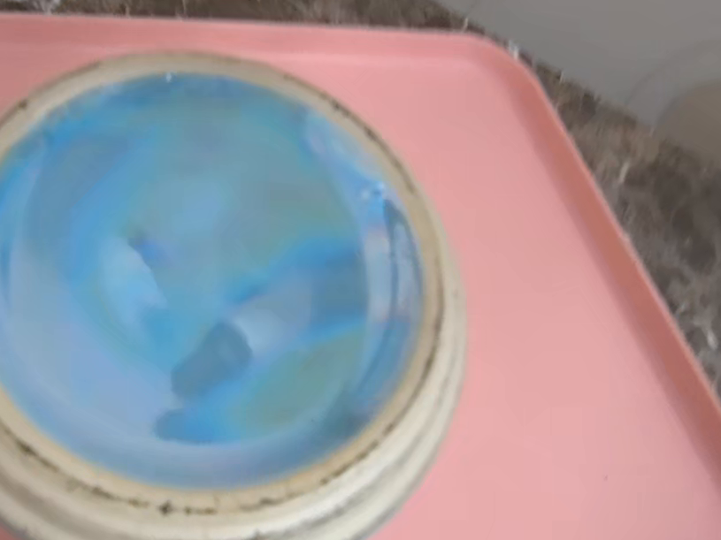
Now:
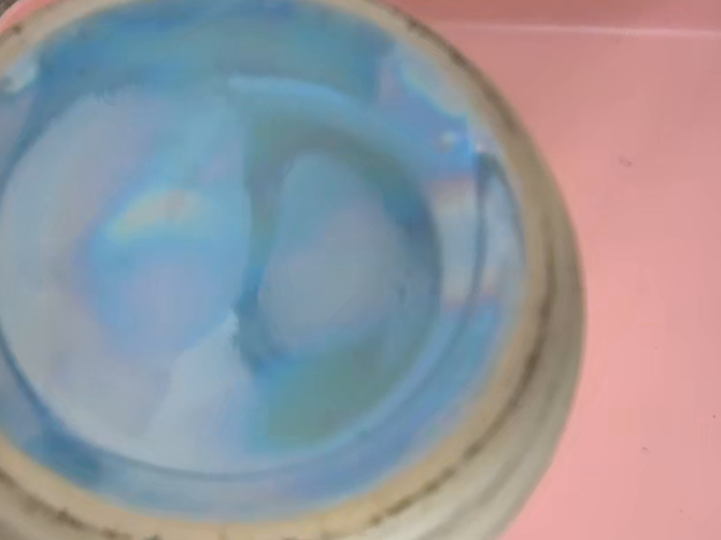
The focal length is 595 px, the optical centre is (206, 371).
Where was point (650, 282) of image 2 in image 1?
hidden
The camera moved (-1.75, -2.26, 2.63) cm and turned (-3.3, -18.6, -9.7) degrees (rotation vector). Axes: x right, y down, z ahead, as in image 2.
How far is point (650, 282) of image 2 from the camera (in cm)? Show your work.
Same point in image 1: hidden, so can't triangulate
Depth by eye ≈ 18.9 cm
